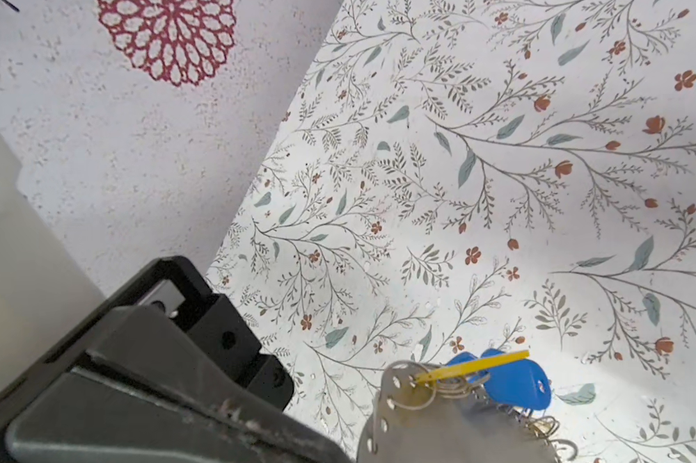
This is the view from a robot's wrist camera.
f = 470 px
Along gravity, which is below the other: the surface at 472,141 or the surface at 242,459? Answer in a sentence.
It's the surface at 472,141.

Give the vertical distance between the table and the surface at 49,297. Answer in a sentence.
It's 31 centimeters up.

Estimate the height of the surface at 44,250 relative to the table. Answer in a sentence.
It's 31 centimeters up.

